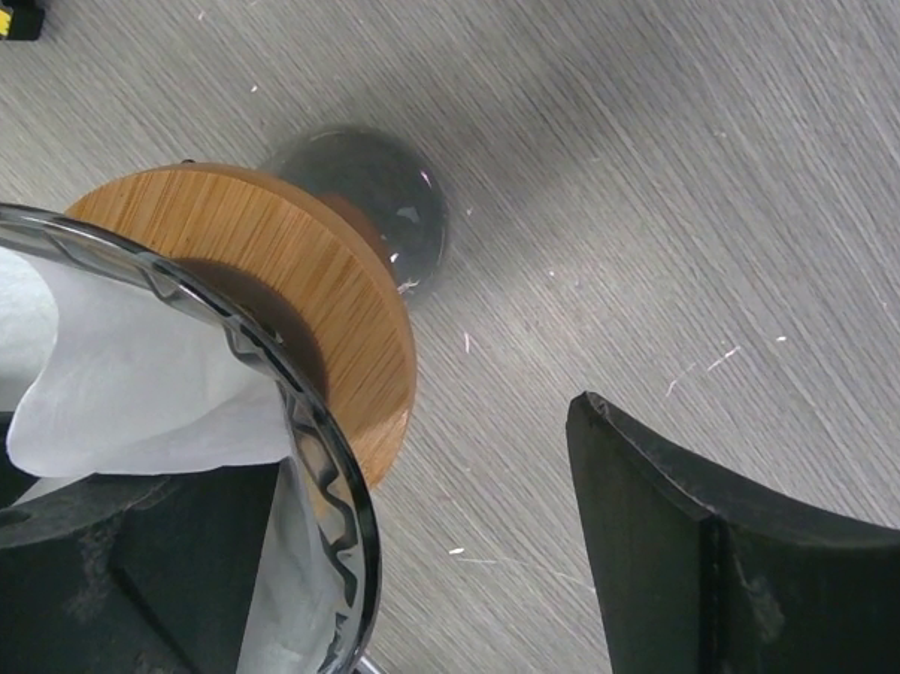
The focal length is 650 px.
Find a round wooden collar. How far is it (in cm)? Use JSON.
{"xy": [214, 215], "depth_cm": 14.2}
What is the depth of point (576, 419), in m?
0.14
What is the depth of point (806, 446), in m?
0.30
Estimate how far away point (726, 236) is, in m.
0.27
